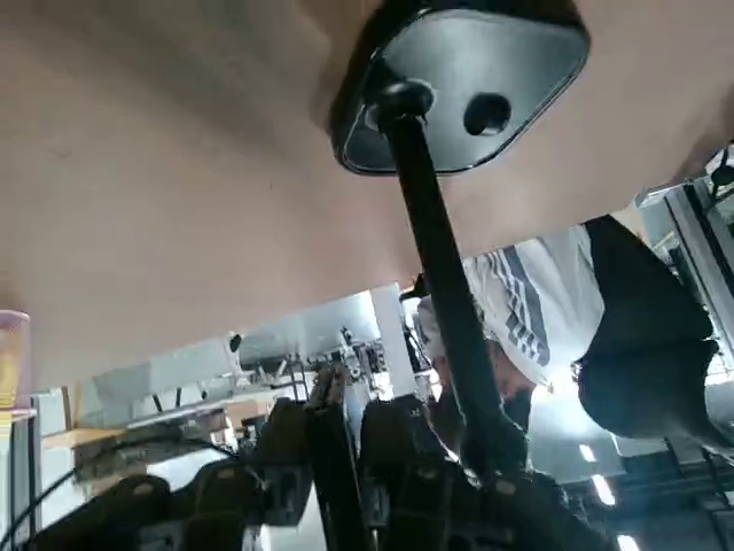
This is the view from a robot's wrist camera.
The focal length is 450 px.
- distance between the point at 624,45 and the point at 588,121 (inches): 3
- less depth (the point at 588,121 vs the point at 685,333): point at 588,121
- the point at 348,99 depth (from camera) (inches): 9
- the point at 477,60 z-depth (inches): 8
